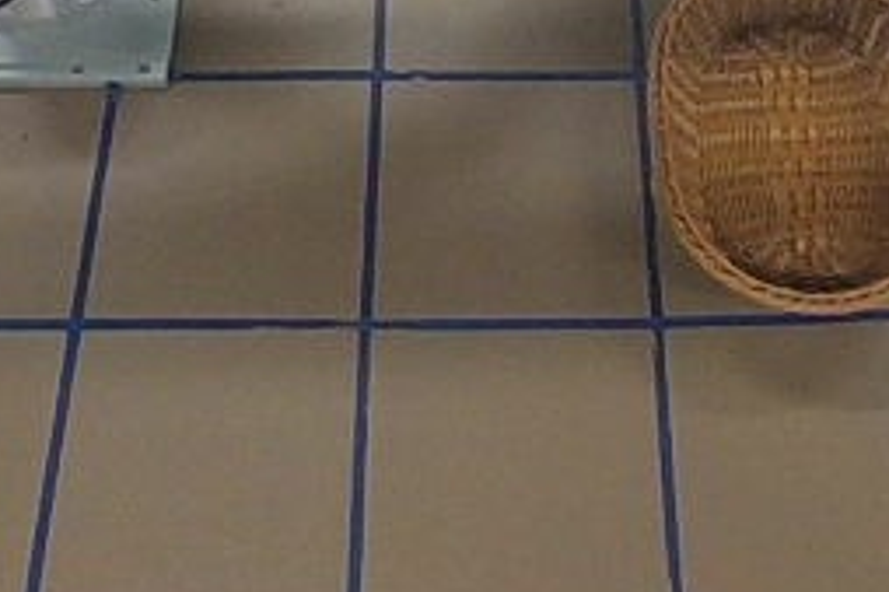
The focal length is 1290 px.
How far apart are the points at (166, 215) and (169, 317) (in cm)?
9.6
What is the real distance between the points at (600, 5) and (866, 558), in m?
0.538
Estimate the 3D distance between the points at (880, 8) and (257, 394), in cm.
62.8
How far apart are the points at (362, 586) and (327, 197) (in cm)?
32.6
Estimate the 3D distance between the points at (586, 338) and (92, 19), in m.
0.542
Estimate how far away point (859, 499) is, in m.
0.988
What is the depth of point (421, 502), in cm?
99.0
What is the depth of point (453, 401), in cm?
103.0
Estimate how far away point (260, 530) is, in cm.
97.8
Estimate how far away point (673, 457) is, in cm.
100.7
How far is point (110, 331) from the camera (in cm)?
106.0
